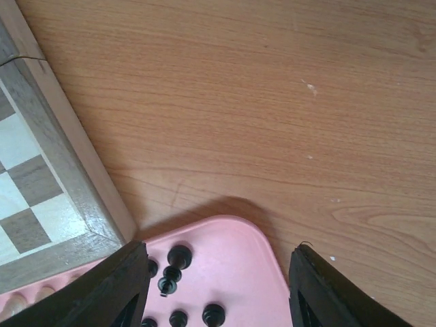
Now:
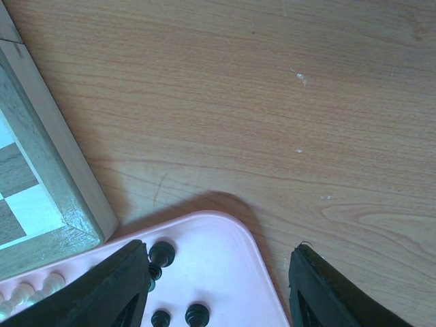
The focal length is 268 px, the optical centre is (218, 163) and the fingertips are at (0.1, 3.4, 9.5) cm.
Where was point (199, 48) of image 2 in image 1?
[215, 62]
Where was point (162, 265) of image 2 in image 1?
[180, 268]
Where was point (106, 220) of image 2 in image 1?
[126, 226]
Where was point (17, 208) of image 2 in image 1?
[42, 216]
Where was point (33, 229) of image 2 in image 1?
[58, 236]
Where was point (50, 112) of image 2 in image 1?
[72, 125]
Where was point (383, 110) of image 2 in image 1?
[390, 117]
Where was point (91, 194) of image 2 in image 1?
[112, 201]
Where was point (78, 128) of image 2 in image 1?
[97, 138]
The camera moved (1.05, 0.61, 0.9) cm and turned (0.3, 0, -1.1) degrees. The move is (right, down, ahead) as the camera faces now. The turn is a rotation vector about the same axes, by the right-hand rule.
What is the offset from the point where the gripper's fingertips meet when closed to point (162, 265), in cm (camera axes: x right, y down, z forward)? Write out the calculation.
In image 1: (180, 268)
Lens distortion: small
With the camera's turn undone = (180, 268) rotated by (-0.3, 0, 1.1) degrees = (178, 269)
Shift in x = 178 - 162 = 16 px
Pixels from centre = 178 - 218 = -40 px
Depth = (focal length * move right - pixels from centre * move ahead) / shift = (268 * 1.05 - (-40) * 0.9) / 16 = (281.4 - (-36)) / 16 = 317.4 / 16 = 19.8 cm
Right of the camera = (x - centre x) * depth / focal length = (162 - 218) * 19.8 / 268 = -4.1 cm
Down from the camera = (y - centre y) * depth / focal length = (265 - 163) * 19.8 / 268 = 7.5 cm
From the fingertips = (right, down, depth) - fingertips = (-4.1, 7.5, 19.8) - (0.1, 3.4, 9.5) = (-4.2, 4.1, 10.3) cm
Between the fingers? no
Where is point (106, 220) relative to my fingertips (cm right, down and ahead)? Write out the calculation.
In image 1: (126, 226)
Lens distortion: small
With the camera's turn undone = (126, 226) rotated by (-0.3, 0, 1.1) degrees = (125, 226)
Shift in x = 125 - 106 = 19 px
Pixels from centre = 125 - 218 = -93 px
Depth = (focal length * move right - pixels from centre * move ahead) / shift = (268 * 1.05 - (-93) * 0.9) / 19 = (281.4 - (-83.7)) / 19 = 365.1 / 19 = 19.2 cm
Right of the camera = (x - centre x) * depth / focal length = (106 - 218) * 19.2 / 268 = -8.0 cm
Down from the camera = (y - centre y) * depth / focal length = (220 - 163) * 19.2 / 268 = 4.1 cm
From the fingertips = (right, down, depth) - fingertips = (-8.0, 4.1, 19.2) - (0.1, 3.4, 9.5) = (-8.1, 0.7, 9.7) cm
Between the fingers? no
